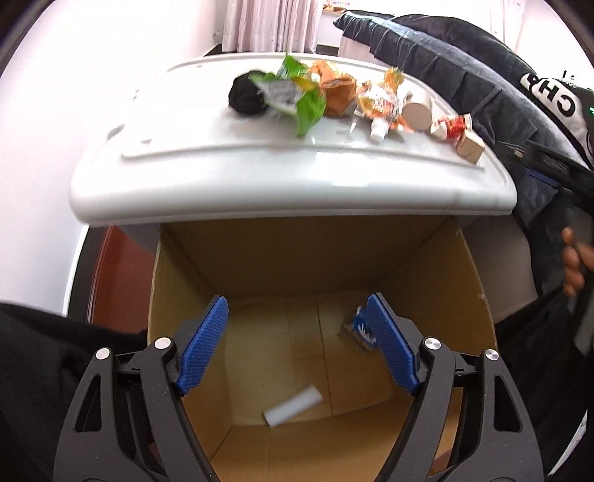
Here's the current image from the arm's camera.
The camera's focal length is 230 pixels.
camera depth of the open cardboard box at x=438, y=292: 29.2 cm.
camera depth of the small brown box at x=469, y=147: 23.4 cm.
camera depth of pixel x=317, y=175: 18.5 cm.
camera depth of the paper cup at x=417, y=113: 25.1 cm.
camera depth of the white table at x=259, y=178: 17.4 cm.
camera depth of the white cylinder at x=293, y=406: 35.3 cm.
